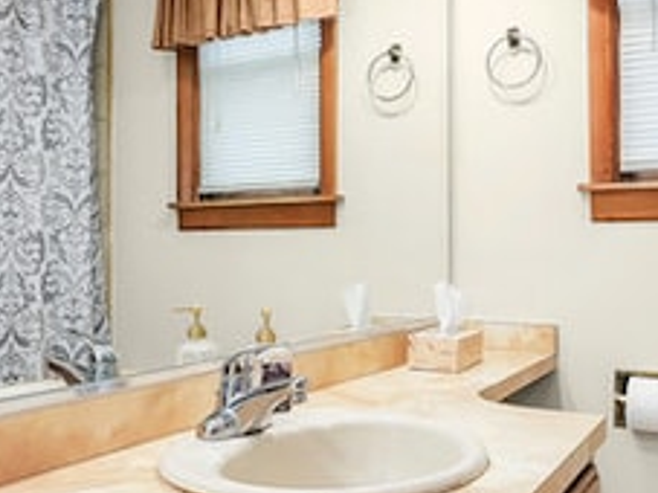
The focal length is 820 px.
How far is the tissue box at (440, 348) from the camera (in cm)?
206.8
